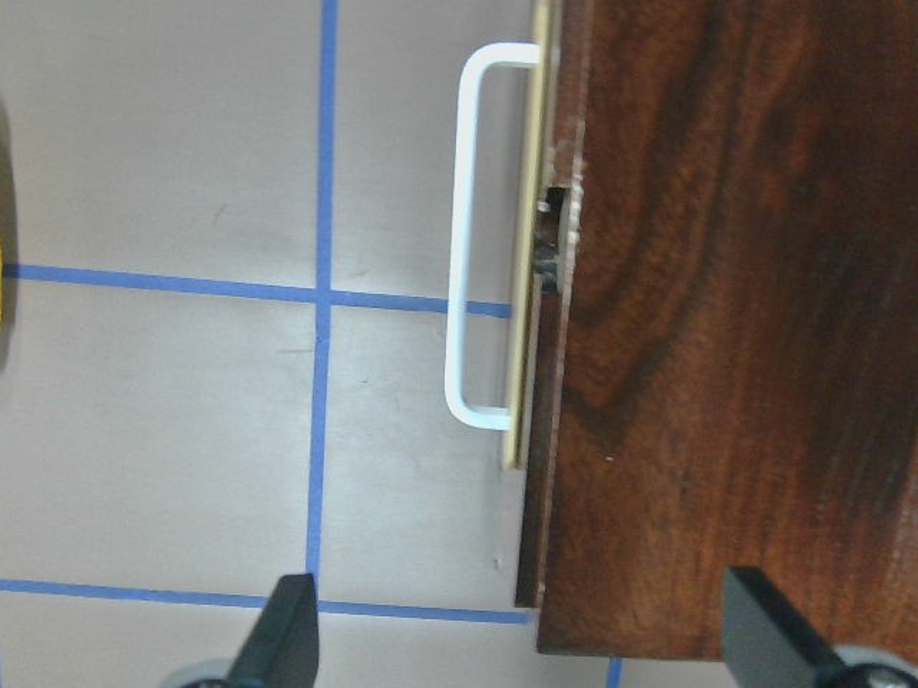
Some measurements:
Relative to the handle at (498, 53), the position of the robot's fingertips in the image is lower.
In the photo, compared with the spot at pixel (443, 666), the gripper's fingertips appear higher.
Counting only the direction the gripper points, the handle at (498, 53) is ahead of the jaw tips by 13.5 centimeters.
